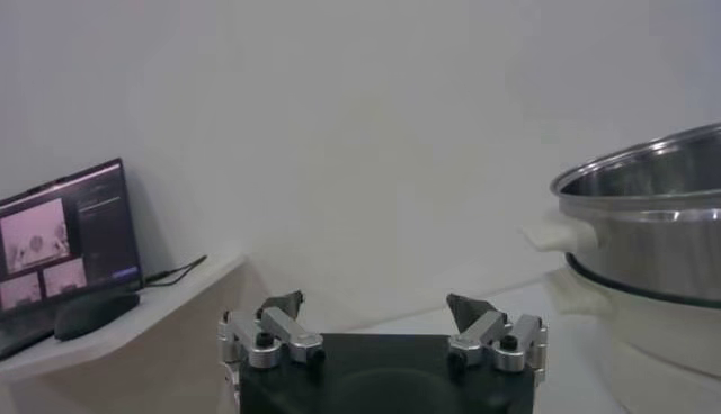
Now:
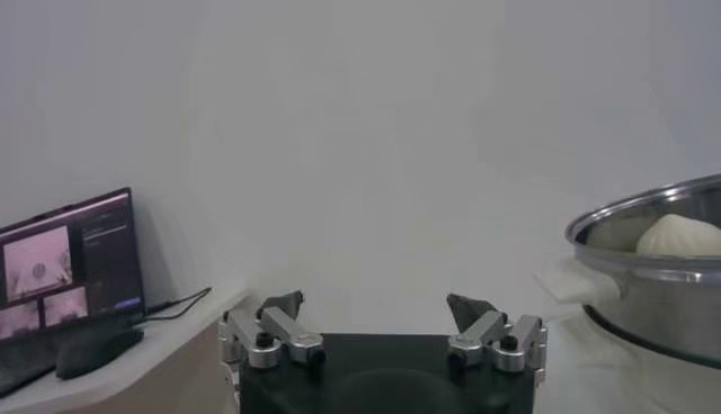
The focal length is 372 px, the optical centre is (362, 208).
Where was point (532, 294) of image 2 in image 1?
[524, 255]
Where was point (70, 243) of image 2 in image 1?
[65, 215]
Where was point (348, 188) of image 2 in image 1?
[340, 154]
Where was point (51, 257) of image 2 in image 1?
[47, 229]
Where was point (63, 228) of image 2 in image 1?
[57, 201]
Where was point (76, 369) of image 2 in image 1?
[74, 330]
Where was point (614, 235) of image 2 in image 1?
[602, 190]
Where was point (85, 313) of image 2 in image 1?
[83, 283]
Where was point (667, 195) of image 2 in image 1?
[655, 148]
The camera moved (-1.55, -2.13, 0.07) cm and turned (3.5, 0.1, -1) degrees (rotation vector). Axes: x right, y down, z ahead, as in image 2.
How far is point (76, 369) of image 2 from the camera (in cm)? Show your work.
In image 1: (74, 330)
Lens distortion: small
Corrected for the turn = (74, 330) rotated by (-3.5, -0.1, 1) degrees = (64, 351)
Disparity in y = 351 - 369 = -18 px
Pixels from centre = 351 - 208 = 143 px
Depth = (focal length * move down - pixels from centre * move ahead) / disparity = (372 * (-2.13) - 143 * 0.07) / (-18) = (-792.36 - 10.01) / (-18) = -802.37 / (-18) = 44.6 cm
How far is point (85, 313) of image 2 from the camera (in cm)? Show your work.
In image 1: (83, 283)
Lens distortion: small
Corrected for the turn = (83, 283) rotated by (-3.5, -0.1, 1) degrees = (77, 302)
Disparity in y = 302 - 313 = -11 px
Pixels from centre = 302 - 208 = 94 px
Depth = (focal length * move down - pixels from centre * move ahead) / disparity = (372 * (-2.13) - 94 * 0.07) / (-11) = (-792.36 - 6.58) / (-11) = -798.94 / (-11) = 72.6 cm
